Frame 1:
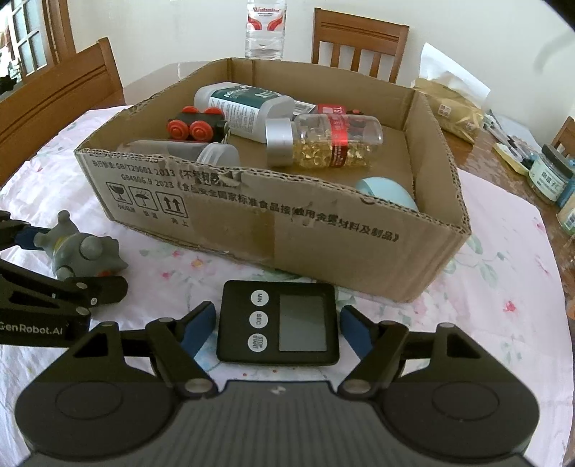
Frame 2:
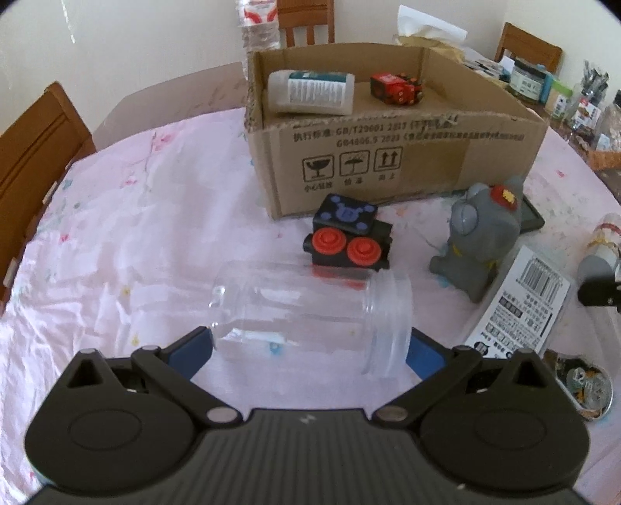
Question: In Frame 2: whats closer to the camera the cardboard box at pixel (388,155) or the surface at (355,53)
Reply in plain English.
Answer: the cardboard box at pixel (388,155)

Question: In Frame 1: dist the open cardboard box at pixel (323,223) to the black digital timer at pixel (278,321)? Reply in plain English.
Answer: 0.060 m or so.

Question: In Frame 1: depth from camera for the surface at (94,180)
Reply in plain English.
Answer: The depth is 0.158 m.

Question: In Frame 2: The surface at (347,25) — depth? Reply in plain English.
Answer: It's about 0.926 m away.

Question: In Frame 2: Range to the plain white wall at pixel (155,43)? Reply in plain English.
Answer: 0.825 m.

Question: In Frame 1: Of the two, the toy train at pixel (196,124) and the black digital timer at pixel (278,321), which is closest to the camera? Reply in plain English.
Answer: It looks like the black digital timer is nearer.

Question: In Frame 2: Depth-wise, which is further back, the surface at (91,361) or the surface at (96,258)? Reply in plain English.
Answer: It would be the surface at (96,258).

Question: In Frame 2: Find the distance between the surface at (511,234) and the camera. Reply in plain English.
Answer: Maybe 0.119 m.

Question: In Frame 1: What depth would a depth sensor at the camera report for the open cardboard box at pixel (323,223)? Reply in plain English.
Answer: Around 0.127 m.

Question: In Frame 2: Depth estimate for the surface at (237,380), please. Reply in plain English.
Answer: Close to 0.147 m.

